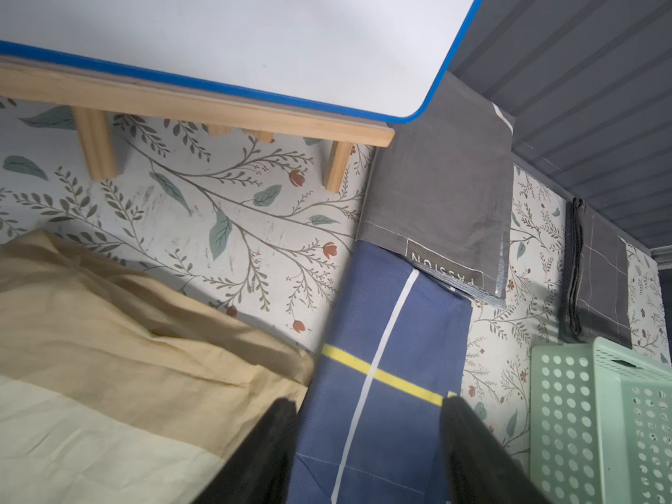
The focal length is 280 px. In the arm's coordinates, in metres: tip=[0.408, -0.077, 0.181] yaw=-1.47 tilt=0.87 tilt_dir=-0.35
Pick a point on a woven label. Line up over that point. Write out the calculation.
Woven label: at (420, 254)
Where the gripper would land: (281, 372)
Offset right in the image ~ 0.142 m
Offset up in the image ~ 0.105 m
Image right, in the arm's axes = (cos(yaw), sin(yaw)) = (cos(-1.47), sin(-1.47)) = (0.101, -0.995)
Image up, in the arm's axes = (-sin(yaw), cos(yaw)) = (0.995, 0.101)
Move = offset right * image right + offset up * image up = 0.142 * (0.101, -0.995) + 0.105 * (0.995, 0.101) = (0.119, -0.131) m
Target = tip + move = (0.408, -0.077) + (0.119, -0.131) = (0.527, -0.208) m
Distance to move = sqrt(0.119**2 + (-0.131)**2) = 0.177 m
Lined up already (within 0.02 m)? 0.177 >= 0.02, so no
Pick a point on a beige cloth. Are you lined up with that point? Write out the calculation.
Beige cloth: at (72, 324)
Where the gripper would land: (281, 372)
Offset right in the image ~ -0.123 m
Offset up in the image ~ 0.029 m
Image right, in the arm's axes = (cos(yaw), sin(yaw)) = (cos(-1.47), sin(-1.47)) = (0.101, -0.995)
Image up, in the arm's axes = (-sin(yaw), cos(yaw)) = (0.995, 0.101)
Move = offset right * image right + offset up * image up = -0.123 * (0.101, -0.995) + 0.029 * (0.995, 0.101) = (0.016, 0.125) m
Target = tip + move = (0.408, -0.077) + (0.016, 0.125) = (0.424, 0.048) m
Distance to move = sqrt(0.016**2 + 0.125**2) = 0.126 m
Lined up (within 0.02 m)? 0.126 >= 0.02, so no
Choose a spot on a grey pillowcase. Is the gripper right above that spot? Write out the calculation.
Grey pillowcase: at (437, 208)
Where the gripper would land: (281, 372)
Offset right in the image ~ 0.167 m
Offset up in the image ~ 0.159 m
Image right, in the arm's axes = (cos(yaw), sin(yaw)) = (cos(-1.47), sin(-1.47)) = (0.101, -0.995)
Image up, in the arm's axes = (-sin(yaw), cos(yaw)) = (0.995, 0.101)
Move = offset right * image right + offset up * image up = 0.167 * (0.101, -0.995) + 0.159 * (0.995, 0.101) = (0.175, -0.150) m
Target = tip + move = (0.408, -0.077) + (0.175, -0.150) = (0.583, -0.227) m
Distance to move = sqrt(0.175**2 + (-0.150)**2) = 0.230 m
Lined up (within 0.02 m)? 0.230 >= 0.02, so no
